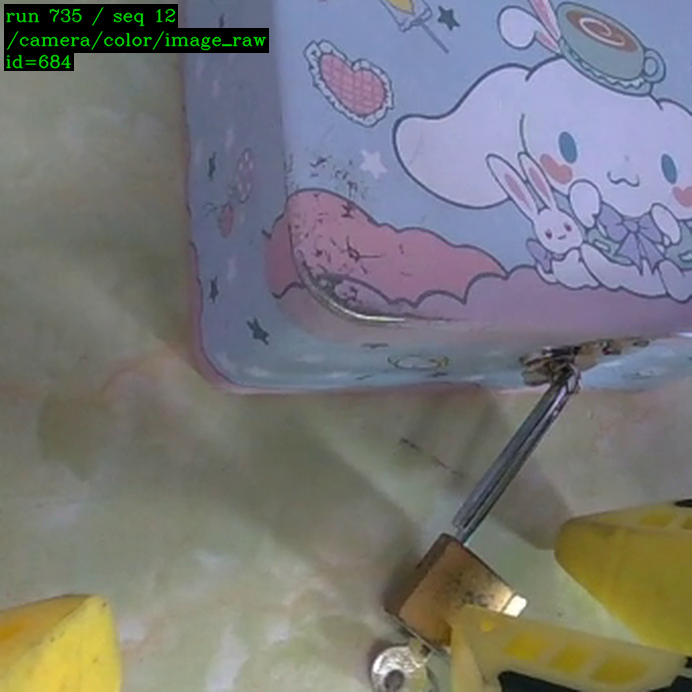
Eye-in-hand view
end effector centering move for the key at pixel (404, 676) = Left by 11mm; down by 108mm
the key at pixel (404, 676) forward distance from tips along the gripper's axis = 71mm
